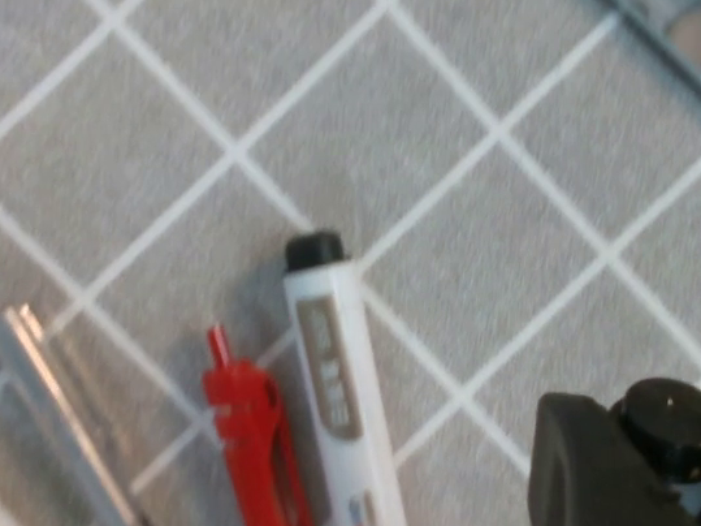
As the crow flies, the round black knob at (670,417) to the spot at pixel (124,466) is twelve centimetres.
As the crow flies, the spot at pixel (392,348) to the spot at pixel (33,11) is eleven centimetres.
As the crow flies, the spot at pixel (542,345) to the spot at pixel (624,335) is two centimetres.
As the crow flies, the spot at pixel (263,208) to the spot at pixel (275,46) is four centimetres.
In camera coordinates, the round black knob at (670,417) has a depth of eleven centimetres.
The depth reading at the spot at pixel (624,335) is nineteen centimetres.
